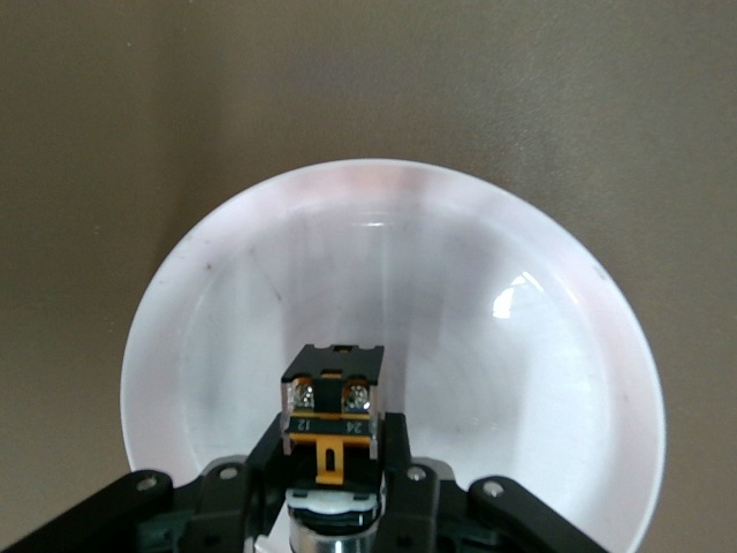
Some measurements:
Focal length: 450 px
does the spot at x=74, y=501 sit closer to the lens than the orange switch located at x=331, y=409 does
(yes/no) No.
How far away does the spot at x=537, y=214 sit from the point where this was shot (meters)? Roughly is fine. Around 0.13m.
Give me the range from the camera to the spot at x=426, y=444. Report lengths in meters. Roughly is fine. Around 0.17m.
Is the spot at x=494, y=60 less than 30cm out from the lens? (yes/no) Yes.
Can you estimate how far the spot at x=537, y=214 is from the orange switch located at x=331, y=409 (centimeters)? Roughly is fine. Around 8cm.
